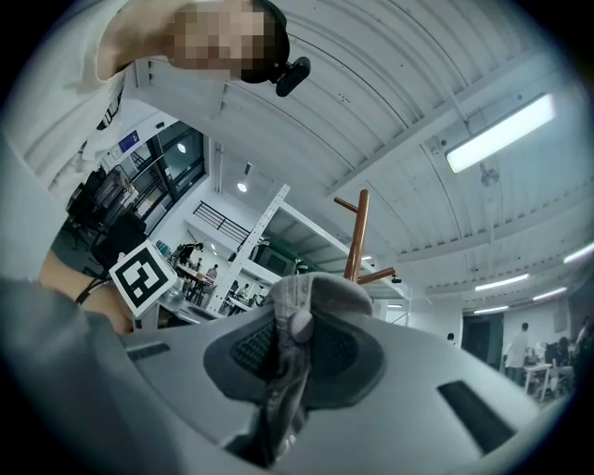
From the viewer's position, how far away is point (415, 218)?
1585 mm

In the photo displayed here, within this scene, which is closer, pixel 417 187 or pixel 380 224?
pixel 417 187

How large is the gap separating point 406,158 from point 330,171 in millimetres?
838

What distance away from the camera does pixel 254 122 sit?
4.216ft

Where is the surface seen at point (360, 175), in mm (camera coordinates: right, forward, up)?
(626, 1244, 594)

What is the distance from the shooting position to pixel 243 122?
1304mm

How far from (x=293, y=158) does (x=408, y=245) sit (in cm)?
226.6

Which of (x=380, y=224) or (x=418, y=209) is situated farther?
(x=380, y=224)

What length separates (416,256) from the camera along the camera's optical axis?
6.569 ft

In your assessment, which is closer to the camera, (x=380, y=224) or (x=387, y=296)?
(x=387, y=296)

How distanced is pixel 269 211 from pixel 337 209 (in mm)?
1319

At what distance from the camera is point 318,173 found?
1599mm

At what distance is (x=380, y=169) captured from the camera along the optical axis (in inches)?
44.14

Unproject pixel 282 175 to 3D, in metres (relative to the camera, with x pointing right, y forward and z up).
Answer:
(-0.188, 1.768, 0.803)

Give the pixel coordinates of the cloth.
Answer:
(312, 295)

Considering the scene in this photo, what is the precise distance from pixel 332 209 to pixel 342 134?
98.0cm

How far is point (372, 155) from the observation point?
116.5cm

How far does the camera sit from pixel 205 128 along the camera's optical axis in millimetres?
1429
